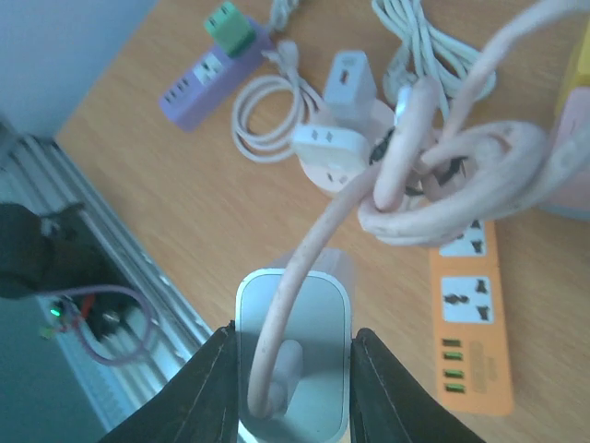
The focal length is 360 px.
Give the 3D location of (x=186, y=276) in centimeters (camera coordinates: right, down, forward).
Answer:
(-12.0, 6.5, 41.2)

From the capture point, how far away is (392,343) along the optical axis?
0.309 metres

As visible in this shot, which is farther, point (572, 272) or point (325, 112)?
point (325, 112)

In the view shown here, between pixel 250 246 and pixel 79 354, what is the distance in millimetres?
260

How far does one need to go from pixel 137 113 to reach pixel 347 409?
0.535m

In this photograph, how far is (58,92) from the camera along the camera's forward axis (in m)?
0.603

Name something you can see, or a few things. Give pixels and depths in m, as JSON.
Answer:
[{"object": "white charger", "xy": [323, 323], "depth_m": 0.082}]

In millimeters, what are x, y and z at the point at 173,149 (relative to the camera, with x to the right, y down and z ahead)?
(-155, -91, 473)

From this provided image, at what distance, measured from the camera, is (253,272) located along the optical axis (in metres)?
0.085

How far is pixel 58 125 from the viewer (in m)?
0.630

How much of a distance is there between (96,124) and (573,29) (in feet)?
1.967

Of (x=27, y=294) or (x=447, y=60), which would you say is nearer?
(x=447, y=60)

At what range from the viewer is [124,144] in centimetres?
51.4

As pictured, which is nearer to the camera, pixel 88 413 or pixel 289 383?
pixel 289 383

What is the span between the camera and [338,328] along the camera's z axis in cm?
8.1

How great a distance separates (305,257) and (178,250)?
378 millimetres

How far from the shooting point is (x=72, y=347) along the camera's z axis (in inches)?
17.62

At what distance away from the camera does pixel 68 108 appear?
24.71 inches
